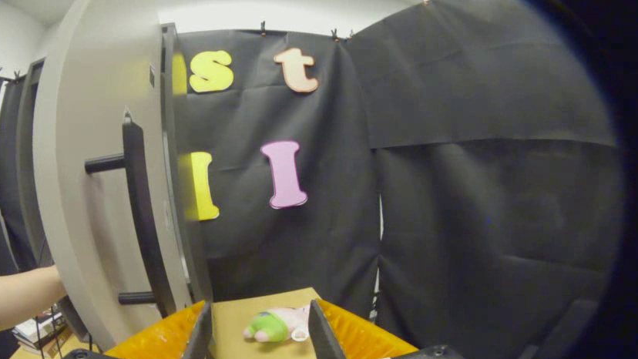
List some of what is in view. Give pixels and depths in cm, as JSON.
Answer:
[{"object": "cabinet door", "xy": [92, 180], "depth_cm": 9.4}]

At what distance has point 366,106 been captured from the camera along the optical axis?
113.4 centimetres

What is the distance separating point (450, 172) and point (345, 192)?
476 millimetres

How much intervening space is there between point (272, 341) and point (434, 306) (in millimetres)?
763

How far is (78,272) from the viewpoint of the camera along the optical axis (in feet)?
0.20

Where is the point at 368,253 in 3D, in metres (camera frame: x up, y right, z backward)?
(-0.394, 0.255, -1.142)

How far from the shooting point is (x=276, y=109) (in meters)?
1.03

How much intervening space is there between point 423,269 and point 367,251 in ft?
0.98

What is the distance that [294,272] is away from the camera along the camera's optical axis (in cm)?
101.2

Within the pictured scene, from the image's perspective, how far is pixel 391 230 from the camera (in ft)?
3.63

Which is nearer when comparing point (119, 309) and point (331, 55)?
point (119, 309)

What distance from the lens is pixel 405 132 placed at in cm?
99.7

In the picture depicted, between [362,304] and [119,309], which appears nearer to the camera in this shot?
[119,309]

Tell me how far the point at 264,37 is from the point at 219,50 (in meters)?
0.24

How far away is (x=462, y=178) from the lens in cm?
82.5

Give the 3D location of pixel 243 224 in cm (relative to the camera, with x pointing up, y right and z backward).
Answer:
(-20.4, -30.1, -94.3)

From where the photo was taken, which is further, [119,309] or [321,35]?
[321,35]

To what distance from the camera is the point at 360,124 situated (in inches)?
45.29
